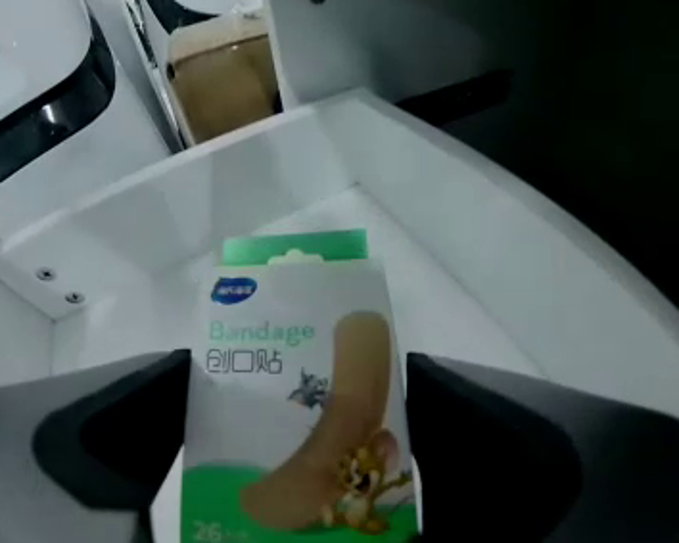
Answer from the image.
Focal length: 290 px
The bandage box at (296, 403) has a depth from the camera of 80 mm.
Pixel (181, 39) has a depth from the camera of 230 mm.
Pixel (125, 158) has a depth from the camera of 509 mm.
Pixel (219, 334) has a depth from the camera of 87 mm.
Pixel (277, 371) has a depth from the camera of 84 mm.
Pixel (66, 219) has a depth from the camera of 132 mm.
